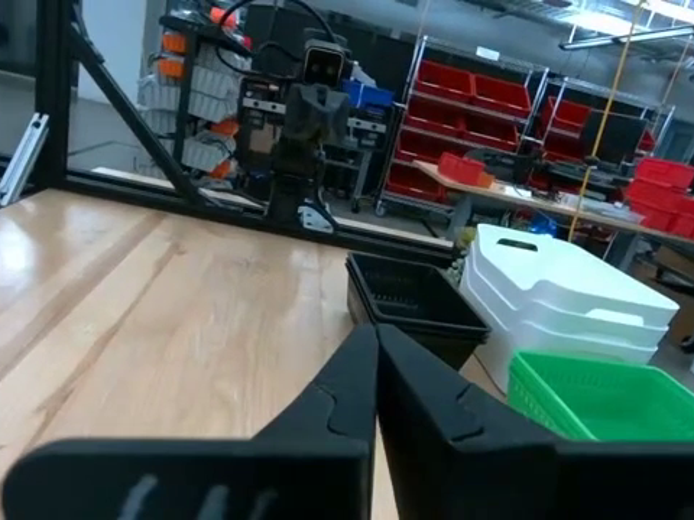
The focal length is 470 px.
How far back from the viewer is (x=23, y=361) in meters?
0.32

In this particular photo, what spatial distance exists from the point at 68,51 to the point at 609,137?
152.14 inches

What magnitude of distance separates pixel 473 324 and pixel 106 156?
3.57 metres

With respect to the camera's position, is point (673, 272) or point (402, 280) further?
point (673, 272)

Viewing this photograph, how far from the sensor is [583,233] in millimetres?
3100

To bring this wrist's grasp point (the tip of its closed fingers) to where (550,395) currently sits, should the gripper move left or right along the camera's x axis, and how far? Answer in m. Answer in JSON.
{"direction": "right", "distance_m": 0.134}

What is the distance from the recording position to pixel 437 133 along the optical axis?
371.9 cm

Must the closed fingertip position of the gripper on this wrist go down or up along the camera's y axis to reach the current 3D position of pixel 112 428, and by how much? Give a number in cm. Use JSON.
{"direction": "down", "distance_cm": 8.7}

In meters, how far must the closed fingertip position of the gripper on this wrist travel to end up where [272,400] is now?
0.27

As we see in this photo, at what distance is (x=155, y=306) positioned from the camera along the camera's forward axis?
0.44 meters

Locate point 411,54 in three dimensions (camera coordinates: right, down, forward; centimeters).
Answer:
(51.4, -165.7, 381.7)

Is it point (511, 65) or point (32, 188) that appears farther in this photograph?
point (511, 65)

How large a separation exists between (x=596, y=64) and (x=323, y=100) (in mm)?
4953

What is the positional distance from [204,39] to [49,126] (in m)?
1.94

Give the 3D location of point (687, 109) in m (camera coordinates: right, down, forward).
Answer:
(3.146, -1.398, 4.476)

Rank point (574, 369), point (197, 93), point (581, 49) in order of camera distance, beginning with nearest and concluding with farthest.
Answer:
point (574, 369), point (197, 93), point (581, 49)

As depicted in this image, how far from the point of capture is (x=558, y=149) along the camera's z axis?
12.591 ft

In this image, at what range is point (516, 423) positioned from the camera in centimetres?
6.2

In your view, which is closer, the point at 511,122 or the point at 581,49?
the point at 511,122

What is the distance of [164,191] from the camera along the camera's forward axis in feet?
2.37

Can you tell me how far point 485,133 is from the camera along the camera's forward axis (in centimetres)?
380.4

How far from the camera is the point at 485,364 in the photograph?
48.4cm

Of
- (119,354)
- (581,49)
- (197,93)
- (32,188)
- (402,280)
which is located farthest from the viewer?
(581,49)

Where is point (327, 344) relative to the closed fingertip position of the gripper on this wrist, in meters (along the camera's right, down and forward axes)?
(-0.025, 0.062, 0.342)

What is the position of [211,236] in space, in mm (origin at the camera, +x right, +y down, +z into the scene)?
(-188, -33, 645)

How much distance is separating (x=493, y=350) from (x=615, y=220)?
2459 millimetres

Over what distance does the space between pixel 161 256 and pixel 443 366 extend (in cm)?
51.8
